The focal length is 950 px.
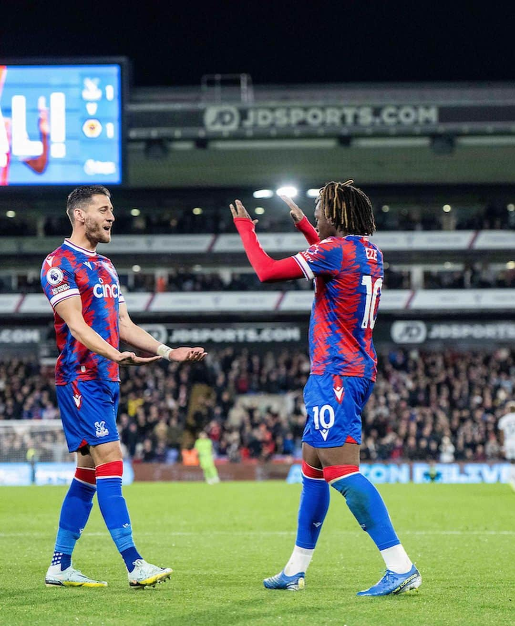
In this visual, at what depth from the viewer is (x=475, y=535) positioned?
9.94m

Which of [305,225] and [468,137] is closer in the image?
[305,225]

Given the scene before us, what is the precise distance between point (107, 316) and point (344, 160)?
2971 centimetres

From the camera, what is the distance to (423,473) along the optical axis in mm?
26531

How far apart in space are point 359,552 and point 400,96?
2521 centimetres

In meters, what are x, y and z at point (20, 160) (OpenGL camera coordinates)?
(-7.21, 4.64, -28.83)

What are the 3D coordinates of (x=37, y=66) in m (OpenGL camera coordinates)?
(-6.78, 7.59, -29.22)

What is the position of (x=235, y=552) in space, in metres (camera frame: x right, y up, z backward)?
(-0.19, -2.06, -8.16)

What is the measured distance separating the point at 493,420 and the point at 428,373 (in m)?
4.80

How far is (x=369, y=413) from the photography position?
31453mm

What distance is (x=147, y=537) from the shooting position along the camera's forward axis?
9.84m

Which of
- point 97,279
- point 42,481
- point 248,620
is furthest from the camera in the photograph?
point 42,481

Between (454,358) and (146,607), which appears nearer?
(146,607)

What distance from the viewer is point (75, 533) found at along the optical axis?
231 inches

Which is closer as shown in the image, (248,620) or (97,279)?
(248,620)

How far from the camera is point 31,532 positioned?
1026cm

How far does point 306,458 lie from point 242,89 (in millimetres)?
27156

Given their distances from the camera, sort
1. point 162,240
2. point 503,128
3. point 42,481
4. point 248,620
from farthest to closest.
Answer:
1. point 162,240
2. point 503,128
3. point 42,481
4. point 248,620

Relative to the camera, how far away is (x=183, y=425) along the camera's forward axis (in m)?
31.7

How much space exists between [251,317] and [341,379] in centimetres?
3064

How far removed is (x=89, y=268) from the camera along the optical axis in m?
5.86

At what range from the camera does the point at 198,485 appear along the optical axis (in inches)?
958

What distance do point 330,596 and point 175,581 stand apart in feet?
3.73
